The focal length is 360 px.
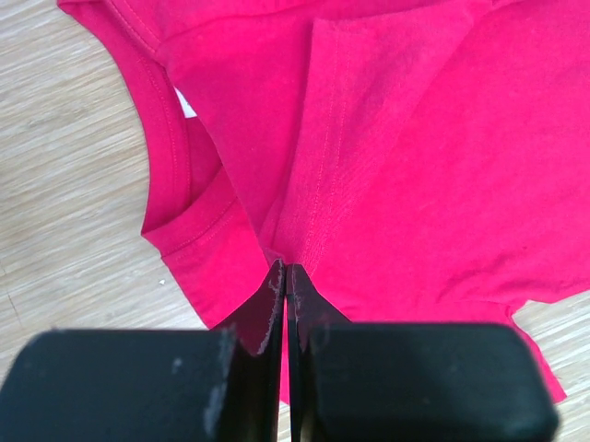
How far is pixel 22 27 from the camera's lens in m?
0.223

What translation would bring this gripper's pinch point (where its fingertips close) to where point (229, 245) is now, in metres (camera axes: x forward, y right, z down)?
(0.102, -0.043, -0.003)

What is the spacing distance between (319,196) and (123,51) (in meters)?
0.156

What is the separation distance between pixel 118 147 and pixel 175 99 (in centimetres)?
5.0

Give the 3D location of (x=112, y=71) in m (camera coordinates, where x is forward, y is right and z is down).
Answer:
(0.232, -0.118, -0.098)

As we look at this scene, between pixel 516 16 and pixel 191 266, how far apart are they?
11.10 inches

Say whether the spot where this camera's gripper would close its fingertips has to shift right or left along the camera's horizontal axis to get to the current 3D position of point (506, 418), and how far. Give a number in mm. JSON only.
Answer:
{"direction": "right", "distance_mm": 21}

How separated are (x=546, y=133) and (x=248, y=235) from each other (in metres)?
0.230

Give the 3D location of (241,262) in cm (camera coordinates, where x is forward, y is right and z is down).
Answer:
(25.8, -3.9, 2.8)

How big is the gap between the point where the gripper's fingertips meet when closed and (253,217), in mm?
66

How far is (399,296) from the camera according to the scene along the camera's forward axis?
10.80 inches

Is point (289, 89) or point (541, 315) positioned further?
point (541, 315)

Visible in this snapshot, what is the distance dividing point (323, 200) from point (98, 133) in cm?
15.6

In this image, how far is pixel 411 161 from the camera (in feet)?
0.840

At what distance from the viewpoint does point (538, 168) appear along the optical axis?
0.268 meters

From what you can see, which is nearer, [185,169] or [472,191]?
[185,169]

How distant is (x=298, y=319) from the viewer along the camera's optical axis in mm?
85

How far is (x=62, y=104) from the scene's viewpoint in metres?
0.233

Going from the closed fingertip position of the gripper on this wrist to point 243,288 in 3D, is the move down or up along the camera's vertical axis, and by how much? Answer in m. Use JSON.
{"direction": "down", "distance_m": 0.029}

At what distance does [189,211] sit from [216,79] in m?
0.085

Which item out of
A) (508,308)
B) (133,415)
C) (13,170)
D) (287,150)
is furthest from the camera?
(508,308)

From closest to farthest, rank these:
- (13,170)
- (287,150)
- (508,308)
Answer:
1. (287,150)
2. (13,170)
3. (508,308)

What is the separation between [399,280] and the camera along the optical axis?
0.893 feet

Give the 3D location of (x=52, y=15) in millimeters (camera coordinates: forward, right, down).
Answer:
(224, -152, -130)

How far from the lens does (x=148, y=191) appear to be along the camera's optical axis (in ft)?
0.810

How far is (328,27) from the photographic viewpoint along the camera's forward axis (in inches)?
8.72

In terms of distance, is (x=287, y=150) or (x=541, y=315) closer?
(x=287, y=150)
